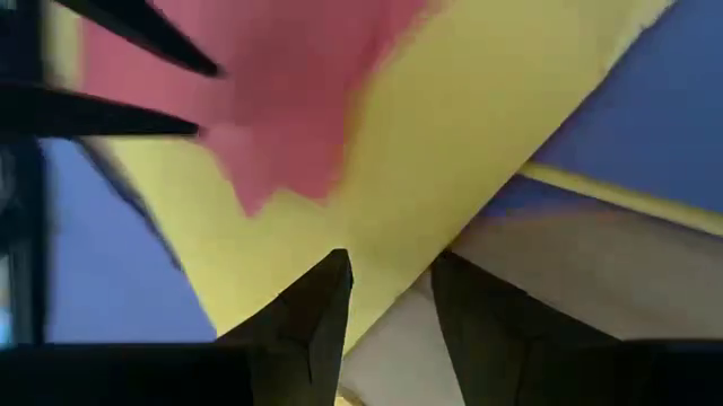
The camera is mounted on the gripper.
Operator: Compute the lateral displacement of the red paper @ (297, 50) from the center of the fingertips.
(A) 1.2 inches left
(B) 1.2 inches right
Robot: A
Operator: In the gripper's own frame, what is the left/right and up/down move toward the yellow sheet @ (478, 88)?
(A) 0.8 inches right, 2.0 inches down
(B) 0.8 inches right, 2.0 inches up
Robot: B
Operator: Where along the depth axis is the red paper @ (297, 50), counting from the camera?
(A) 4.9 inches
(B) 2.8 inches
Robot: A
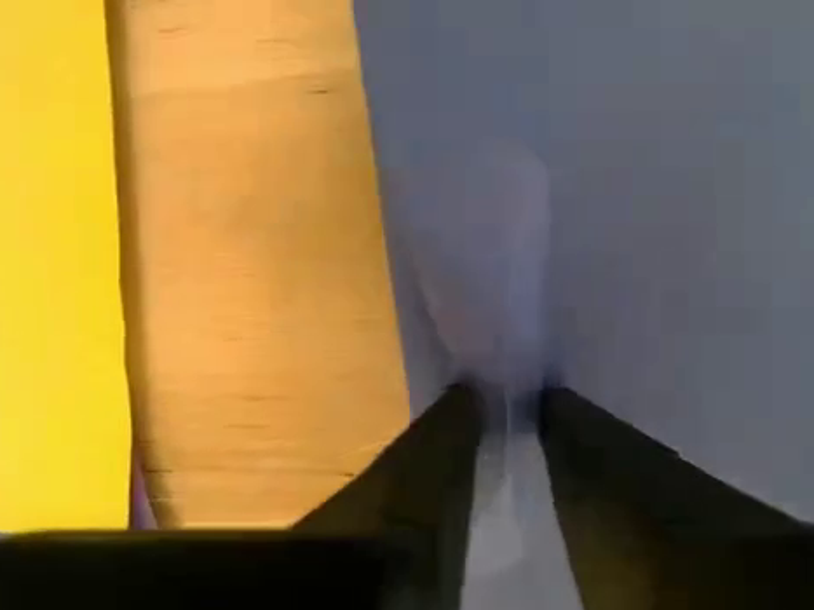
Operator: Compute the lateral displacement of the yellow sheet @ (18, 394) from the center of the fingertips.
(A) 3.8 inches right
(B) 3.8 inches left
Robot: B
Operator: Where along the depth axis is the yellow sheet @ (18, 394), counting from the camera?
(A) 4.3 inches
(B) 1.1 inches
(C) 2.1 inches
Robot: A
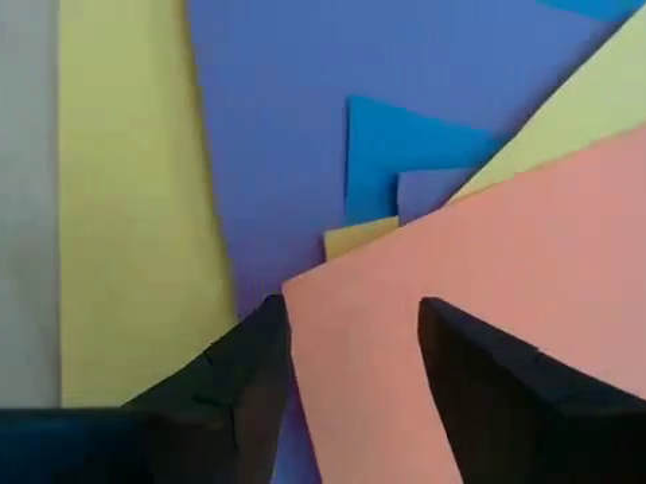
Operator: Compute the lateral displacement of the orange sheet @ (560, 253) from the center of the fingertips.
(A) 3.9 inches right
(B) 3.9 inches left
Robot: A
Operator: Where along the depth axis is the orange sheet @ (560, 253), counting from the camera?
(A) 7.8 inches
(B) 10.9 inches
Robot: A
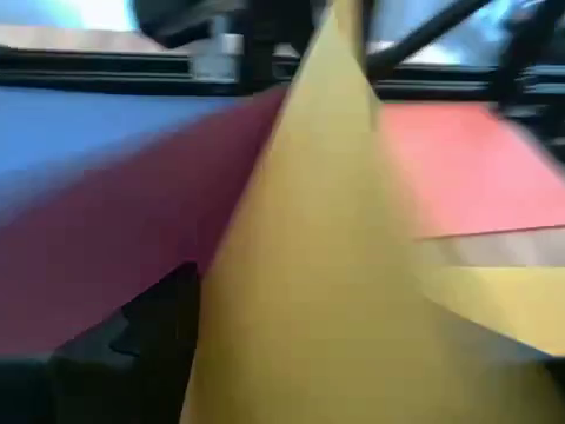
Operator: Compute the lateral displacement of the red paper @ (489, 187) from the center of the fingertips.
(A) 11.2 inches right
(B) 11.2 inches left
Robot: A
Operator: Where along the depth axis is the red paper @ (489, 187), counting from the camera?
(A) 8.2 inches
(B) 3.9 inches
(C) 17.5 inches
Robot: C
